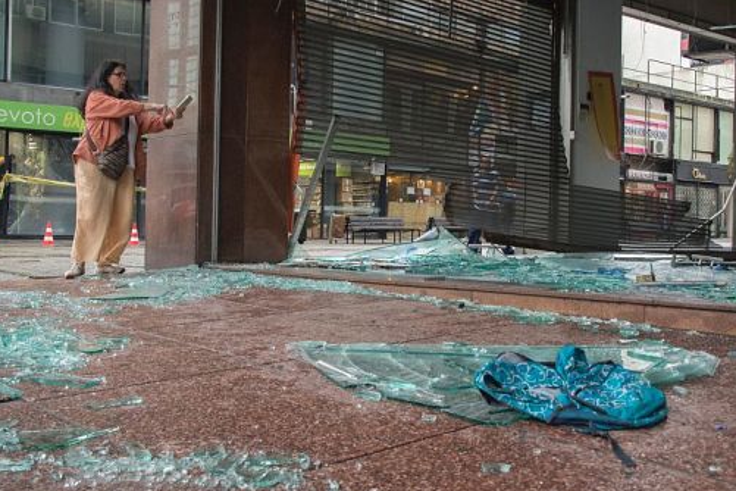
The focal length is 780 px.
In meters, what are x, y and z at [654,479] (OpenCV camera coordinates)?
(0.68, 0.56, 1.85)

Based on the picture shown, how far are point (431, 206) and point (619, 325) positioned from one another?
1889 cm

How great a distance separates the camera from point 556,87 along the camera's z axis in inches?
456

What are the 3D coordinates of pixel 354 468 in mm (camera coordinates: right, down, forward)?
(-32, 549, 1956)

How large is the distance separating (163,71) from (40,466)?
651cm

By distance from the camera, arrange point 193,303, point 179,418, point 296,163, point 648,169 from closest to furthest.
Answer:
point 179,418 < point 193,303 < point 296,163 < point 648,169

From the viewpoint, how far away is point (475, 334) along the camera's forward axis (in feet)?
12.7

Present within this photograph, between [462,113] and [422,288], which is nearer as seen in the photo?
[422,288]

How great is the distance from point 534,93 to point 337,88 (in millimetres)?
3794

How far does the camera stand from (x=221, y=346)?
360 cm

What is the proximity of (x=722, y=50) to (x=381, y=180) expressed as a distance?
10494mm

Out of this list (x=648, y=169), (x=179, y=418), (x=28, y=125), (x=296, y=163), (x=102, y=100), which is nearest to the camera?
(x=179, y=418)

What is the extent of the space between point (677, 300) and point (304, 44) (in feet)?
17.7

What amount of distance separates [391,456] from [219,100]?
612 cm

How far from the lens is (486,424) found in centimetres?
232

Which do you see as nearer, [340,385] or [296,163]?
[340,385]

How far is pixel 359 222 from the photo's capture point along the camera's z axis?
21377mm

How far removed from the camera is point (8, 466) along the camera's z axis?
1967 millimetres

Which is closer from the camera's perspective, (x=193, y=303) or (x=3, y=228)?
(x=193, y=303)

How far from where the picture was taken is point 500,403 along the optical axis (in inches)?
96.6

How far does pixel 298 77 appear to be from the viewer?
8275mm

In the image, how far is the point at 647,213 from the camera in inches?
488

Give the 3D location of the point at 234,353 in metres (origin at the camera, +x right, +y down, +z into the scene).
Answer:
(-0.57, 0.46, 3.42)
